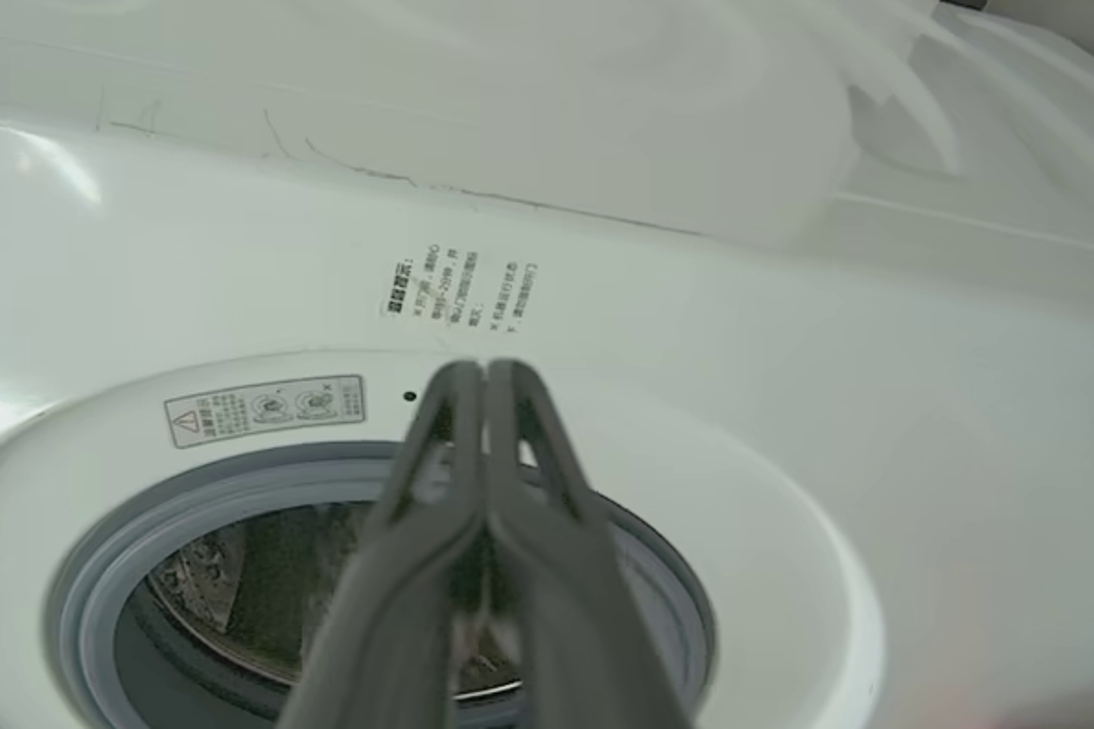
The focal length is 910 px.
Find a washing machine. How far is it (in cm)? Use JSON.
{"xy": [32, 131], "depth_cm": 27.6}
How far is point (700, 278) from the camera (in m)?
0.308
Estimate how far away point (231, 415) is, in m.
0.369
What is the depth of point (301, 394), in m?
0.363
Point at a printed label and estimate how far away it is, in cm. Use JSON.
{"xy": [302, 404], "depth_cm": 36.7}
